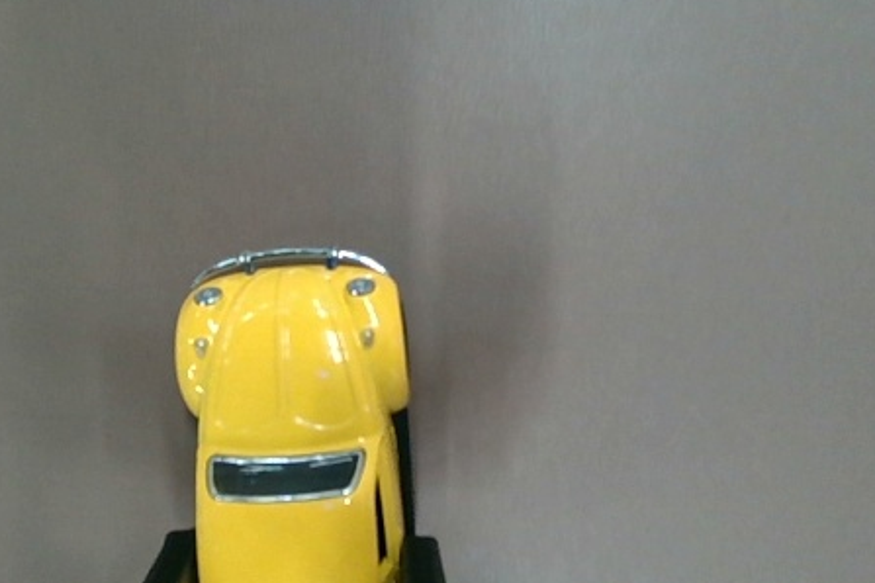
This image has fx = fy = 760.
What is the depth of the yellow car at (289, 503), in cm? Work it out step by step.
Real span ≈ 3.9 cm
Edges: (196, 506), (405, 500)
Span in pixels = √((405 - 196)² + (506 - 500)²) = 209 px
Depth = focal length × real span / span in pixels = 760 × 3.9 / 209 = 14.2 cm
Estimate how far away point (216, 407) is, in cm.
13.4
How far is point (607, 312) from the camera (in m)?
0.163
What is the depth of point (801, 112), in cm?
15.7
